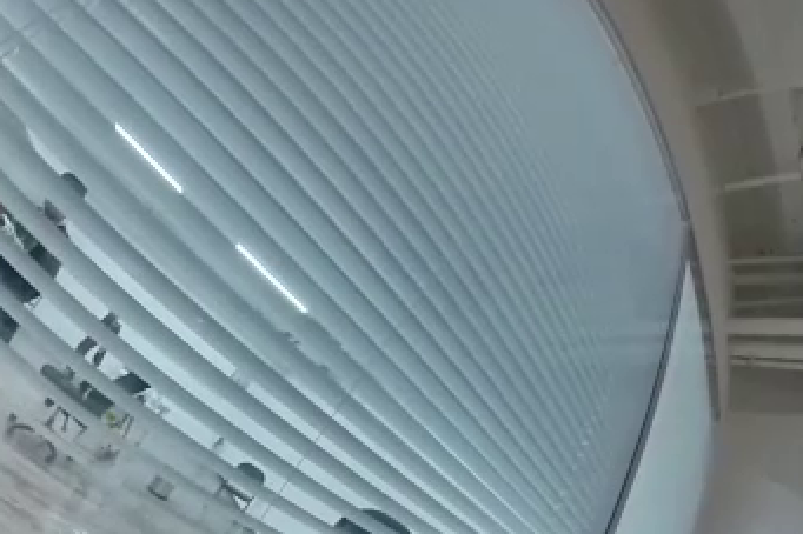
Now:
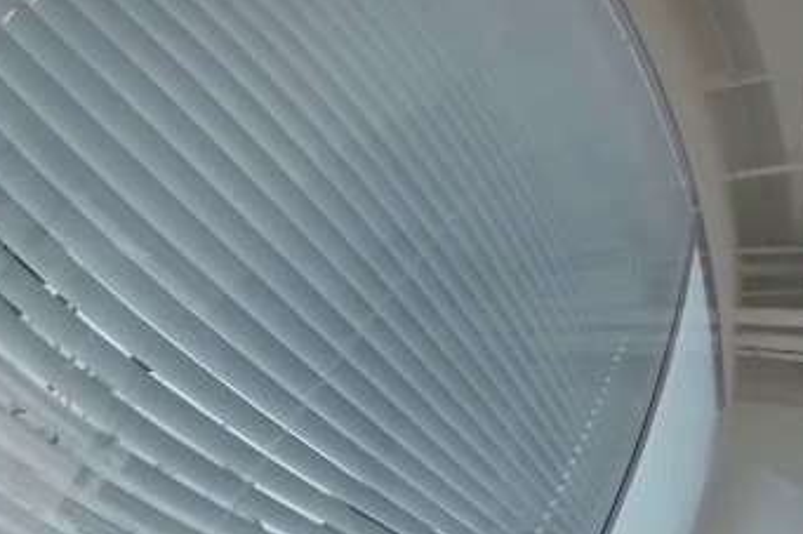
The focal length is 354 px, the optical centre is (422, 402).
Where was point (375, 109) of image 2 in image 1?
[387, 130]
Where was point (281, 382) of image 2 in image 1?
[299, 390]
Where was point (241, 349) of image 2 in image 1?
[262, 357]
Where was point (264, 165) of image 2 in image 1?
[285, 182]
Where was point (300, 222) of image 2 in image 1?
[318, 237]
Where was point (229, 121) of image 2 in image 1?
[251, 138]
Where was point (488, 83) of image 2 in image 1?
[491, 104]
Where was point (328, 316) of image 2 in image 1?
[344, 327]
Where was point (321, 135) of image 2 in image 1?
[337, 154]
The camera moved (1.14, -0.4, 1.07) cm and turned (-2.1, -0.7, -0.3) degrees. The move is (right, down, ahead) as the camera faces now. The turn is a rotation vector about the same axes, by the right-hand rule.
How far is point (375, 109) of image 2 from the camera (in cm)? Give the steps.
Same point in image 1: (387, 130)
Lens distortion: too large to triangulate
Estimated depth ≈ 21.7 cm
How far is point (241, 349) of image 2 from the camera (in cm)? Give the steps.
Same point in image 1: (262, 357)
Lens distortion: too large to triangulate
Estimated depth ≈ 19.6 cm
